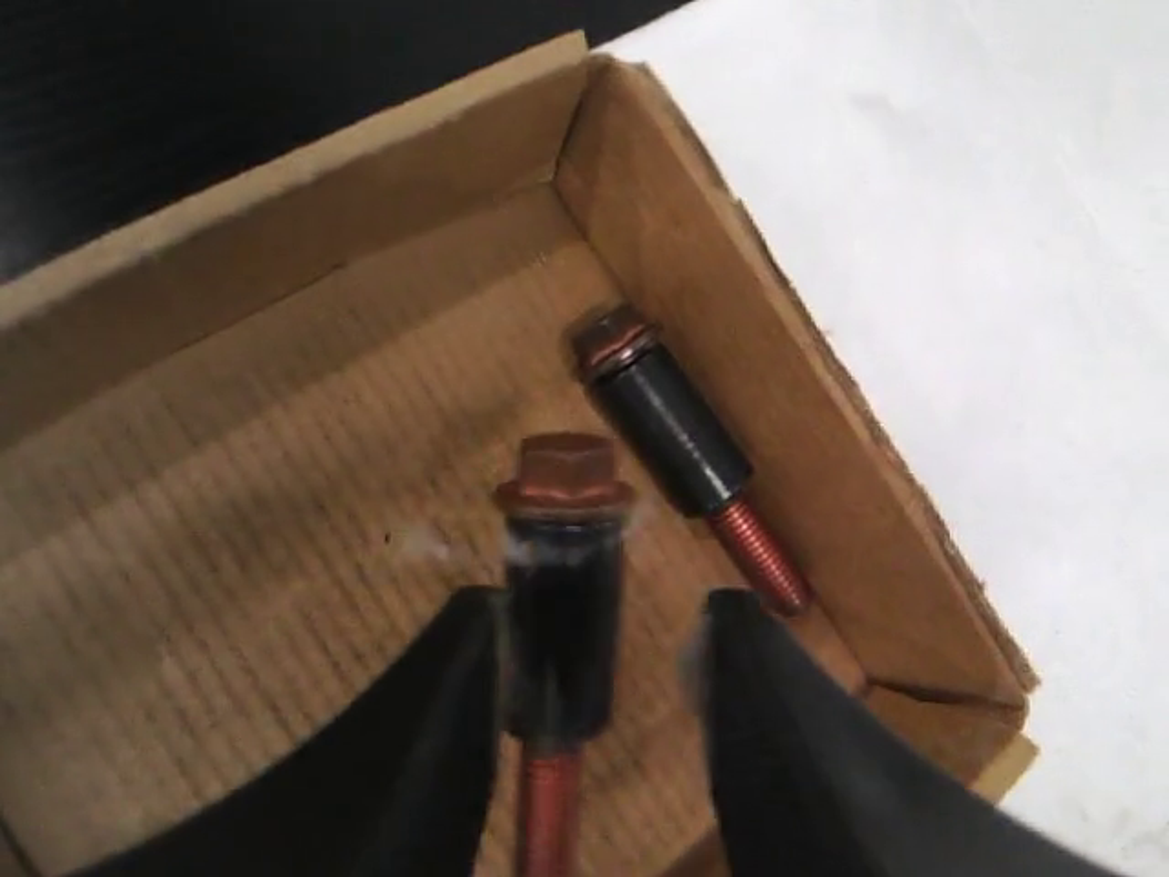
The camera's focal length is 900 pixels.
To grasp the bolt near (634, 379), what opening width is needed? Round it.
The bolt near (634, 379): about 2 cm.
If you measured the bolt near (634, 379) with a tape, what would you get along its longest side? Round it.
That's around 7 cm.
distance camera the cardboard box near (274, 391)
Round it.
17 cm.
